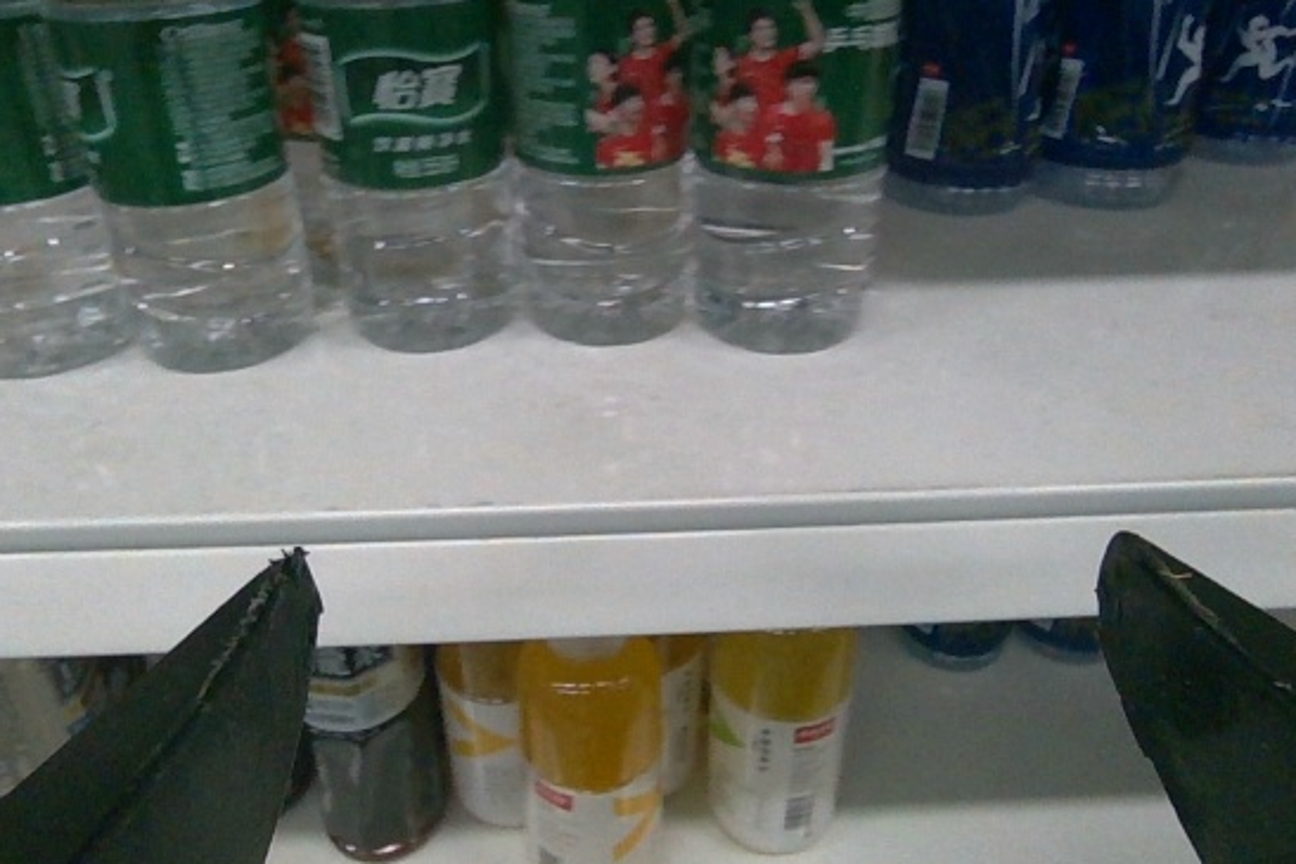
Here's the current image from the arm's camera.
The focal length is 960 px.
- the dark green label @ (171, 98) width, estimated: 5.6 cm
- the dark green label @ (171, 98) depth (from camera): 27.1 cm
